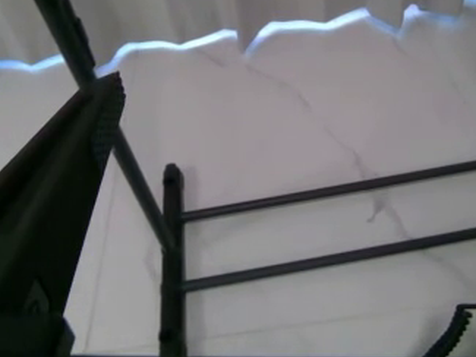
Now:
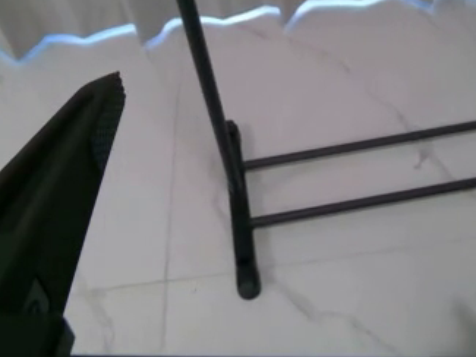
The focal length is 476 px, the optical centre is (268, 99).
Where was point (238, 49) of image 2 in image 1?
[192, 78]
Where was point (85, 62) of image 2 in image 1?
[34, 90]
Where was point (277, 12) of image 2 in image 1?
[235, 36]
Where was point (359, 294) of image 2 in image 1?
out of view
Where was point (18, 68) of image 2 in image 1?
out of view
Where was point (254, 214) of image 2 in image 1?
[188, 276]
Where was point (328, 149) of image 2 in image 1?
[276, 198]
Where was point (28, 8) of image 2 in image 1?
out of view
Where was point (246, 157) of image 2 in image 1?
[188, 207]
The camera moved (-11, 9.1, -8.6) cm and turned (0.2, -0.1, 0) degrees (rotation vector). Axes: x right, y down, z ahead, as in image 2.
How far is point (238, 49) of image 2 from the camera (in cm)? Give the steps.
In image 1: (192, 78)
Lens distortion: small
Without the rotation = (192, 78) rotated by (-0.2, 0.1, 0) degrees = (193, 80)
Disparity in x = 193 - 238 = -45 px
Pixels from centre = 193 - 268 = -75 px
Depth = (focal length * move right - pixels from centre * move ahead) / disparity = (476 * (-11) - (-75) * (-8.6)) / (-45) = (-5236 - 645) / (-45) = -5881 / (-45) = 130.7 cm
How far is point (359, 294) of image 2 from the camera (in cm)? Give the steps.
In image 1: out of view, so can't triangulate
Estimated depth ~ 78.6 cm
